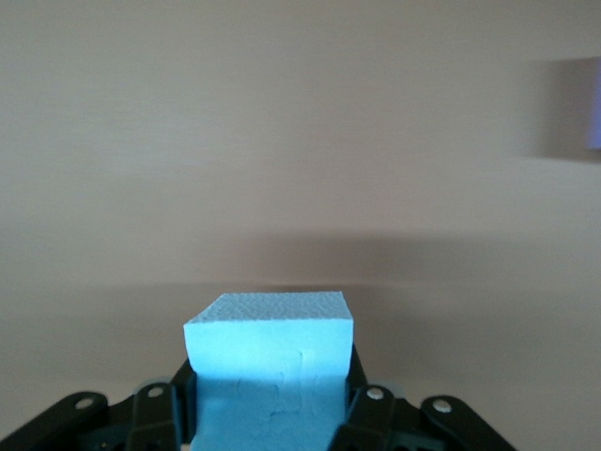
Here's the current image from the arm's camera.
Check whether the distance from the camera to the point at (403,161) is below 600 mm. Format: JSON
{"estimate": true}

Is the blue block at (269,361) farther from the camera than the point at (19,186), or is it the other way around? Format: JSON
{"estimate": "point at (19,186)"}

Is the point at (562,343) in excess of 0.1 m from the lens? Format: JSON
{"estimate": true}

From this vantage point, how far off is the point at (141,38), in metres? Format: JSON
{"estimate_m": 0.23}

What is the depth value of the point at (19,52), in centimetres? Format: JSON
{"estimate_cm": 22}

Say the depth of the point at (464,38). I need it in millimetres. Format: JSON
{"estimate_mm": 234}

